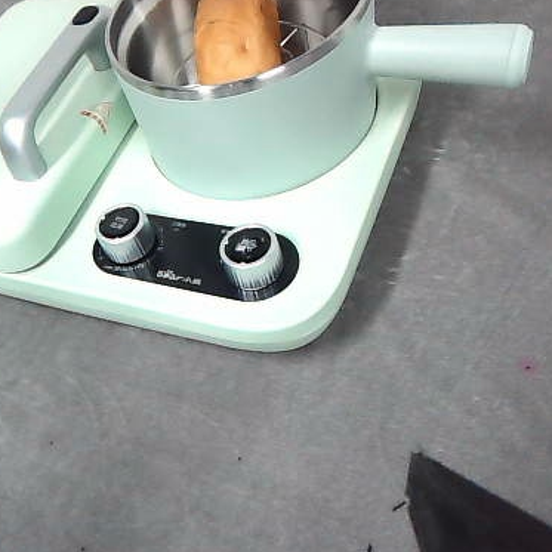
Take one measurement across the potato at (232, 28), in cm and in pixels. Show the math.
True span ≈ 5.1 cm
Endpoints: (194, 32), (280, 24)
Apparent span = sqrt((280 - 194)^2 + (32 - 24)^2) = 86 px
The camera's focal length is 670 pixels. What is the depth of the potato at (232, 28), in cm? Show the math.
Distance from the camera = focal length * true span / apparent span = 670 * 5.1 / 86 = 39.7 cm
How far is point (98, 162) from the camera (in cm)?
45.7
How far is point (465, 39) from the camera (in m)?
0.35
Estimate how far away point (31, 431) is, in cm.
42.8
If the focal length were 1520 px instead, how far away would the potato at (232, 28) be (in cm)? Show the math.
Distance from the camera = focal length * true span / apparent span = 1520 * 5.1 / 86 = 90.1 cm
